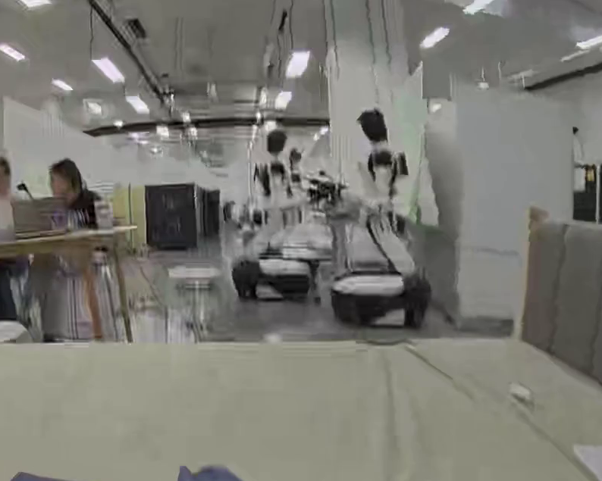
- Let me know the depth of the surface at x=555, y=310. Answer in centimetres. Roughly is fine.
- 104 centimetres.
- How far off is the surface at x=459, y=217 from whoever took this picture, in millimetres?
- 3181 millimetres.
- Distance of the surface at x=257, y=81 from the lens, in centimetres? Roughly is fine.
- 805 centimetres.
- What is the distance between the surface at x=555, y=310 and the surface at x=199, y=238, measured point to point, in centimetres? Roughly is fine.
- 712 centimetres.
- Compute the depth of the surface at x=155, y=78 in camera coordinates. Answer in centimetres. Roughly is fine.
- 784 centimetres.
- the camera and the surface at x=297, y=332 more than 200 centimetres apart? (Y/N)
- Y.
